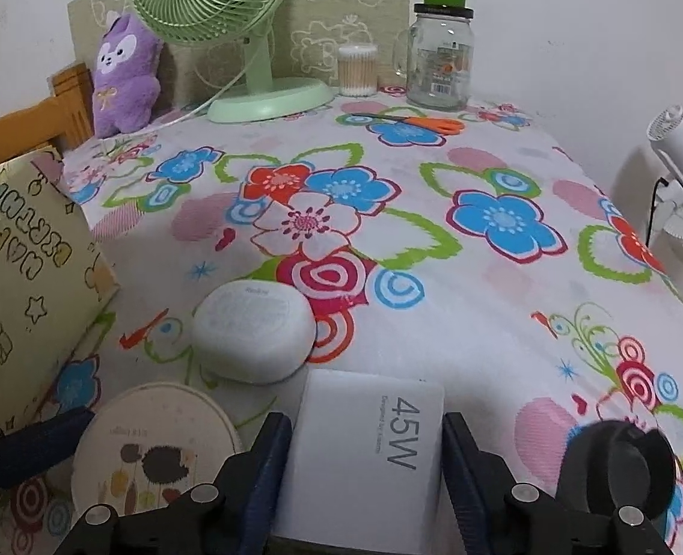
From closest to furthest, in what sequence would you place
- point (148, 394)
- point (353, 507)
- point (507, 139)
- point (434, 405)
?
point (353, 507)
point (434, 405)
point (148, 394)
point (507, 139)

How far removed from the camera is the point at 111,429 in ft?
0.387

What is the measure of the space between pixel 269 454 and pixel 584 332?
0.509 ft

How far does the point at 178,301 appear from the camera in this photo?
183mm

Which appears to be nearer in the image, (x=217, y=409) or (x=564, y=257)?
(x=217, y=409)

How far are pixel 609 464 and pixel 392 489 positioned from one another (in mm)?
81

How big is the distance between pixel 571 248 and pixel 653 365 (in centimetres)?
9.4

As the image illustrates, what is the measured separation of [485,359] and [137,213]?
269 mm

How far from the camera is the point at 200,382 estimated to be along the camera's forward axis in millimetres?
146

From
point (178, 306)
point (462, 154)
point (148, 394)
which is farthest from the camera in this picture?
point (462, 154)

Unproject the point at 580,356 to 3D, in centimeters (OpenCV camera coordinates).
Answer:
(11.0, 3.3, 14.3)

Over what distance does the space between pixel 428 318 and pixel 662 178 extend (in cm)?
57.2

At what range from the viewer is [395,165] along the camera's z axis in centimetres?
28.9

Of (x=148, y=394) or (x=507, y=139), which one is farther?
(x=507, y=139)

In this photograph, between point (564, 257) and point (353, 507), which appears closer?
point (353, 507)

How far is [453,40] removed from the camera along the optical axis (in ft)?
1.187

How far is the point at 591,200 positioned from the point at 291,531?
31.7 centimetres

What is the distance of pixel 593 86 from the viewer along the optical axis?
18.51 inches

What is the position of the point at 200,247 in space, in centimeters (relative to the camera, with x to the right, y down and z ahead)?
(-8.7, -2.0, 21.8)

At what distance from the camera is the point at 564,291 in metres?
0.175

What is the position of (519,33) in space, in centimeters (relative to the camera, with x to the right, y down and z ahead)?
(26.7, -40.0, 44.4)

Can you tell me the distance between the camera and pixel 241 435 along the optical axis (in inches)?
4.98

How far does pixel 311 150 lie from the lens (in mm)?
322
